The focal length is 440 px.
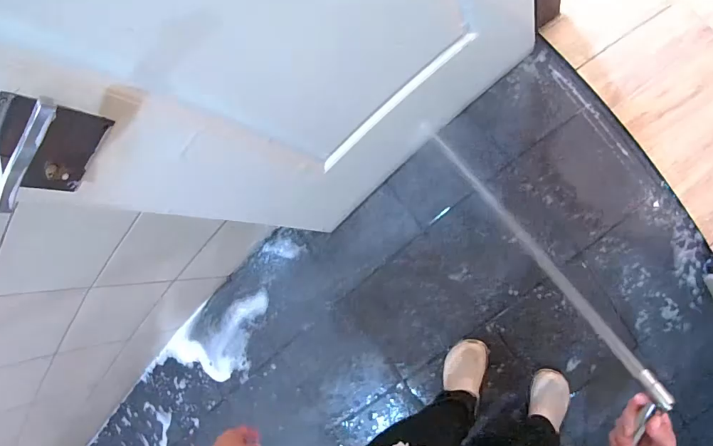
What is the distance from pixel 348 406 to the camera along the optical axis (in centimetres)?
130.7

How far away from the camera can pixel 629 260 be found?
1.015 meters

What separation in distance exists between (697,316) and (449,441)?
2.548ft

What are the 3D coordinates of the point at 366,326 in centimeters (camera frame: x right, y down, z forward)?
(2.8, 30.7, 127.8)

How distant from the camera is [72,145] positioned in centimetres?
44.5

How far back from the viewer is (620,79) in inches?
40.16

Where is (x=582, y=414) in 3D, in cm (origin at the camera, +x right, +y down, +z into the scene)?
(62.9, 52.1, 102.0)

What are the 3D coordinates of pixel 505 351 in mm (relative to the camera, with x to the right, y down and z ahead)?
(407, 346, 1114)

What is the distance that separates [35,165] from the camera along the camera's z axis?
0.426 meters

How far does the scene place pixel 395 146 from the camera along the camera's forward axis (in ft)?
3.656

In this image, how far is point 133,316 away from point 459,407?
1.044 metres

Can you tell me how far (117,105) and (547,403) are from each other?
3.685 ft

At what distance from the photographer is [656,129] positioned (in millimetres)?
983

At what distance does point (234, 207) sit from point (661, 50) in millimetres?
1223

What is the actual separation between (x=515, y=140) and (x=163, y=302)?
1196mm

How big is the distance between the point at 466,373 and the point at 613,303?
0.456 meters

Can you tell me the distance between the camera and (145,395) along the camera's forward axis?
1.632 m

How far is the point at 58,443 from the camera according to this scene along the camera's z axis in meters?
1.449
